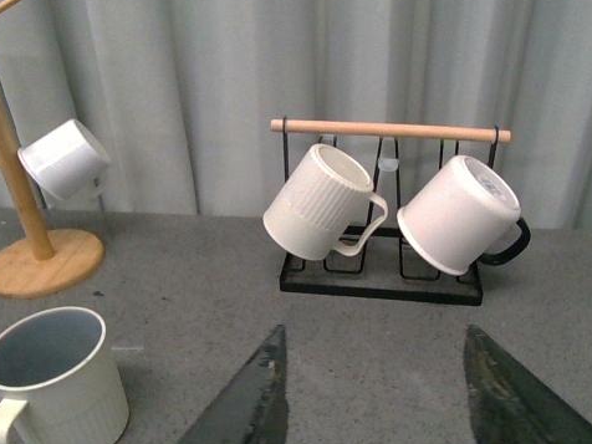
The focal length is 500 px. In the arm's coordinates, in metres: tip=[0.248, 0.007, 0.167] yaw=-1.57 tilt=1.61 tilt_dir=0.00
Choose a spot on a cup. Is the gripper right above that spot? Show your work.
Cup: pixel (41, 403)
Going straight down, the gripper lands: below the image
Error right in the image ≈ -0.203 m
Error up in the image ≈ 0.157 m
Image right, in the arm's axes = (cos(yaw), sin(yaw)) = (cos(-1.57), sin(-1.57)) = (0.001, -1.000)
Image up, in the arm's axes = (-sin(yaw), cos(yaw)) = (1.000, 0.001)
Move = error right × image right + error up × image up = -0.203 × (0.001, -1.000) + 0.157 × (1.000, 0.001) = (0.157, 0.203) m
New position = tip + move = (0.248, 0.007) + (0.157, 0.203) = (0.405, 0.210) m
Length of the move = √(0.157² + 0.203²) = 0.257 m
Lined up (within 0.02 m)? 0.257 ≥ 0.02, so no
